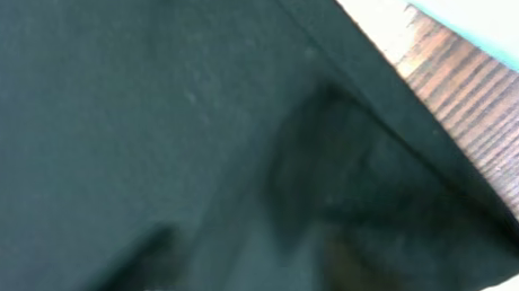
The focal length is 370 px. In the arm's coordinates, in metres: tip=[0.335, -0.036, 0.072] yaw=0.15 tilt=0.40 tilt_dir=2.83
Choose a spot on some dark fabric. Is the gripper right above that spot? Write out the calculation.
Dark fabric: pixel (124, 36)
Going straight down, the gripper lands at: (311, 142)
Offset right in the picture ≈ -0.102 m
Offset up in the picture ≈ 0.045 m
Picture right, in the arm's axes = (cos(yaw), sin(yaw)) = (cos(0.15), sin(0.15)) = (0.989, 0.149)
Picture up, in the arm's axes = (-sin(yaw), cos(yaw)) = (-0.149, 0.989)
Move = offset right · picture right + offset up · picture up = -0.102 · (0.989, 0.149) + 0.045 · (-0.149, 0.989) = (-0.108, 0.029) m
Goal = tip + move = (0.335, -0.036) + (-0.108, 0.029) = (0.227, -0.007) m
Length of the move = √((-0.108)² + 0.029²) = 0.112 m
Lined up (within 0.02 m)? 0.112 ≥ 0.02, so no
